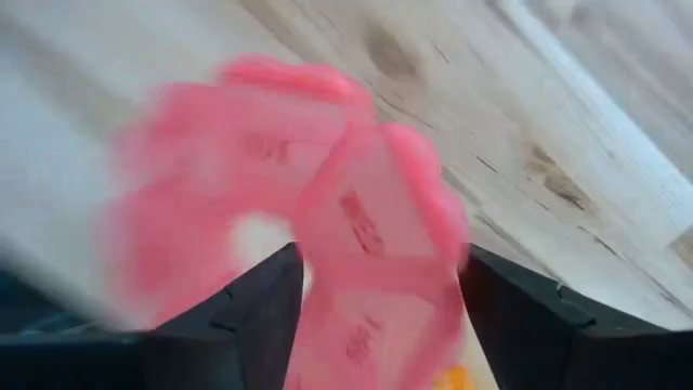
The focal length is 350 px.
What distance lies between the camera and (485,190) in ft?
0.667

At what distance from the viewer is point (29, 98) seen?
19.3 centimetres

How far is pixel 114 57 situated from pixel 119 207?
84 millimetres

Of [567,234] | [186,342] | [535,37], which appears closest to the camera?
[186,342]

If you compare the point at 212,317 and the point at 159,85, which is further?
the point at 159,85

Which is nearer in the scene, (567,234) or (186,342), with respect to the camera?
(186,342)

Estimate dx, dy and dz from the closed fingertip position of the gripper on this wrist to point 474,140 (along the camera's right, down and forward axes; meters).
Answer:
(0.058, -0.049, 0.087)

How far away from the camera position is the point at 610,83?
0.188 metres

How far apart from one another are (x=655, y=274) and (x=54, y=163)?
14.49 inches

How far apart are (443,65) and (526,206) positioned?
0.095 m

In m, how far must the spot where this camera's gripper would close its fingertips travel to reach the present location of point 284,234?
0.110

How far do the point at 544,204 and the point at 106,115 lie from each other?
0.256 metres

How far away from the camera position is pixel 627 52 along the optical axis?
18.4cm

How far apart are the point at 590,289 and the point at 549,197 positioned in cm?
6.9

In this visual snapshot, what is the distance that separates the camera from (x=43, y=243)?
214 millimetres

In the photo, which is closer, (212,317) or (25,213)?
(212,317)

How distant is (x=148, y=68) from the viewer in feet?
0.618

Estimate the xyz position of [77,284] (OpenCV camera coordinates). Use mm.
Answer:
(-176, 57, 221)

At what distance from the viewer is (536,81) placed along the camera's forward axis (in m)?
0.188

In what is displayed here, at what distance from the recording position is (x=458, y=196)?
0.670ft

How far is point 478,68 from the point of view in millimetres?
187

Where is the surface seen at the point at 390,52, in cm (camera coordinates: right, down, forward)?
(2.0, -7.6, 18.5)

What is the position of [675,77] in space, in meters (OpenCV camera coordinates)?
(0.173, -0.063, 0.187)

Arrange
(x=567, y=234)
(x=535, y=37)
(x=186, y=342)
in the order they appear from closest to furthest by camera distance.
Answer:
(x=186, y=342), (x=535, y=37), (x=567, y=234)

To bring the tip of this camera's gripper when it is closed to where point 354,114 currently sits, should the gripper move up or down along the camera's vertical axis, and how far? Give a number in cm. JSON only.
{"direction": "up", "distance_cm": 6.3}

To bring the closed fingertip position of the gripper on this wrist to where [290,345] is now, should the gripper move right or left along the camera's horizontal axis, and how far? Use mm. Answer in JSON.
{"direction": "left", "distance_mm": 27}

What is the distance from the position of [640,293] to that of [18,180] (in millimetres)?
385
